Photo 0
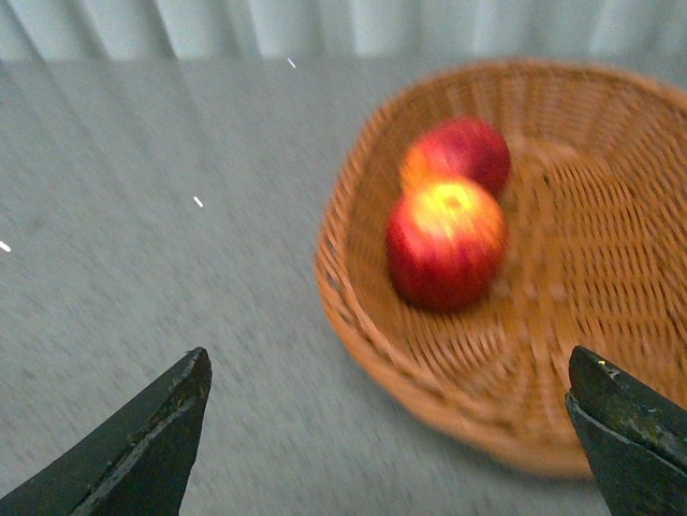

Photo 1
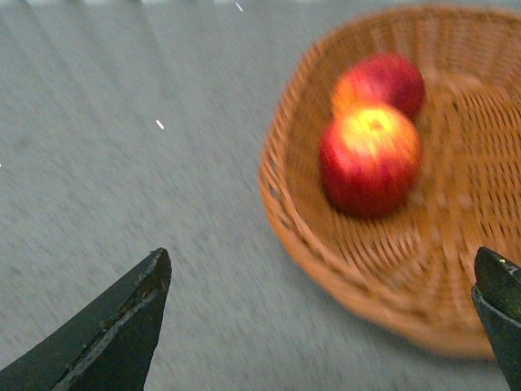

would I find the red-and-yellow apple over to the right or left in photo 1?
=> right
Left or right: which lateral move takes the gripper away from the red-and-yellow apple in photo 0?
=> left
